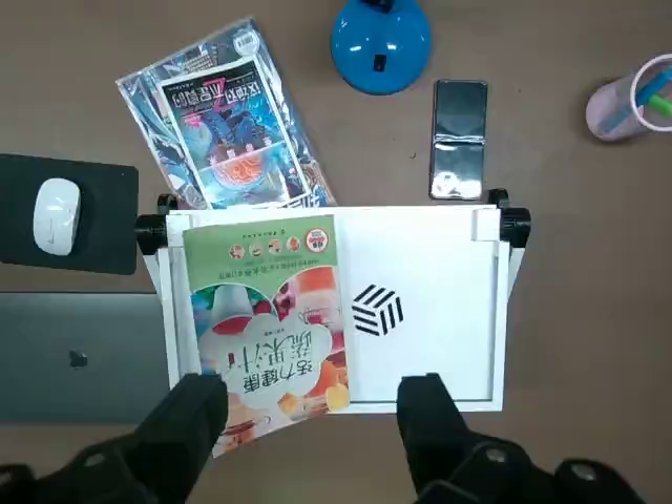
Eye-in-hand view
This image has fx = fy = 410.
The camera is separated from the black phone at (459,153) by 58.5 cm.
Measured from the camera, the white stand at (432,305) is 50.5 cm away.
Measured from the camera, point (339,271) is 49.9 cm away.
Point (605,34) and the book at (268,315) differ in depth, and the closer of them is the book at (268,315).
